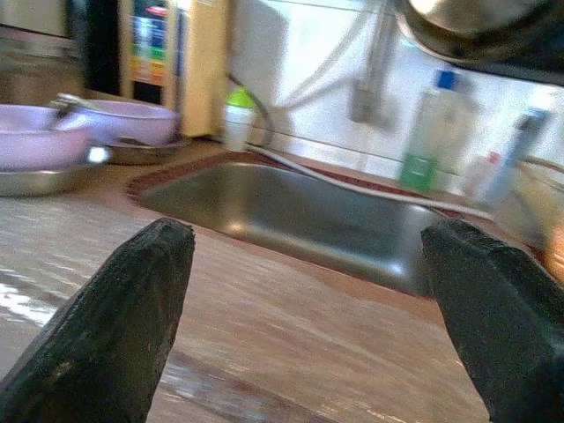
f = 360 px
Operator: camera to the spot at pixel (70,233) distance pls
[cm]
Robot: 29.1
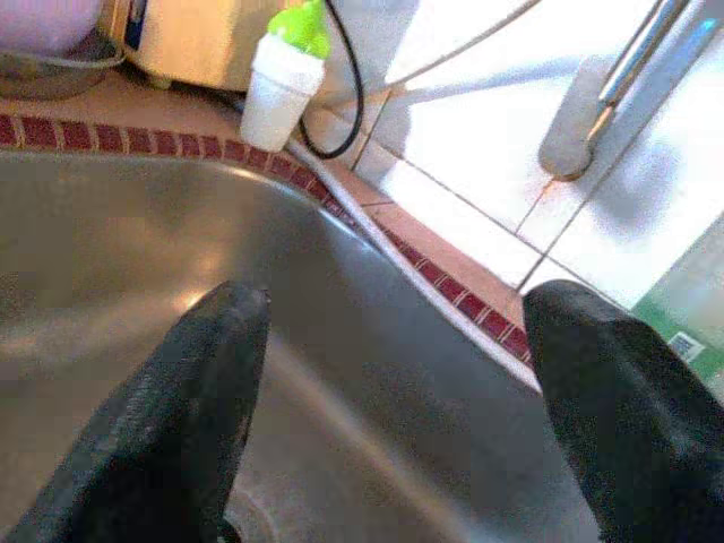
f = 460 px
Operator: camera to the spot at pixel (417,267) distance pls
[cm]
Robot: 32.6
